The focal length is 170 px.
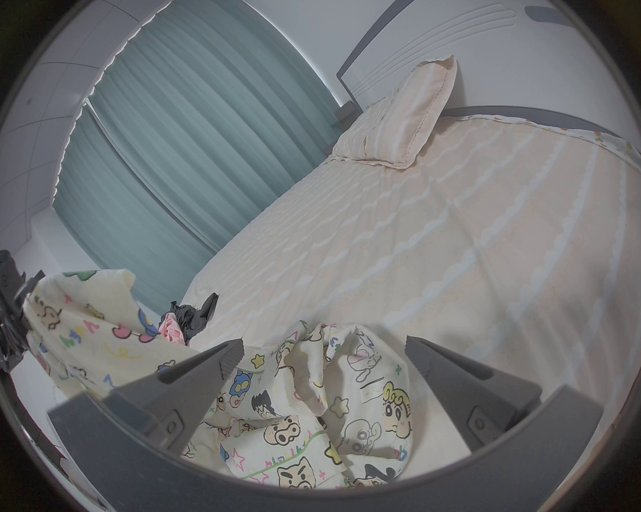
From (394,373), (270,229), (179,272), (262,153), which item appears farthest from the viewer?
(179,272)

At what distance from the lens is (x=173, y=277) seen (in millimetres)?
1561

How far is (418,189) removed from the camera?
0.931 ft

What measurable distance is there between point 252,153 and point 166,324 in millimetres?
1335

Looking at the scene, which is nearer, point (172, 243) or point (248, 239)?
point (248, 239)

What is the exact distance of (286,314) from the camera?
0.282m

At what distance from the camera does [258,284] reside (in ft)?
1.402

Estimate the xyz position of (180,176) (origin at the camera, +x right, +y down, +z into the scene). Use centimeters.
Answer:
(-122.3, -69.8, 117.5)

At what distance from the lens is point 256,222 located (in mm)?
1053

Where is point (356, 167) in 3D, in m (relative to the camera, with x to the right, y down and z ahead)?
(0.128, -0.319, 0.572)

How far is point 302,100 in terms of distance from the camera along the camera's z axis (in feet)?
3.690

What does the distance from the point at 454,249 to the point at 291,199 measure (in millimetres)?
827

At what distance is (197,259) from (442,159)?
199.8cm

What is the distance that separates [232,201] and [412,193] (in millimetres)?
1506

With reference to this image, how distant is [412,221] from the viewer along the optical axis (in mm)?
244

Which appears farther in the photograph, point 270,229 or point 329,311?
point 270,229

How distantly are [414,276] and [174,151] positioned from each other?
184.2cm

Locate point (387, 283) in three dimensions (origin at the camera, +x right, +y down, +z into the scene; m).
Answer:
(0.084, 0.033, 0.205)

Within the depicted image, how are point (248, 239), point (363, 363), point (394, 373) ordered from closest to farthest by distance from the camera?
point (394, 373), point (363, 363), point (248, 239)

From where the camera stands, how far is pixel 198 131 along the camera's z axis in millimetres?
1032

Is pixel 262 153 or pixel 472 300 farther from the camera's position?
pixel 262 153

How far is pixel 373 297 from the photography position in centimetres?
20.5

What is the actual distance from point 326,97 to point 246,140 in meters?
0.776
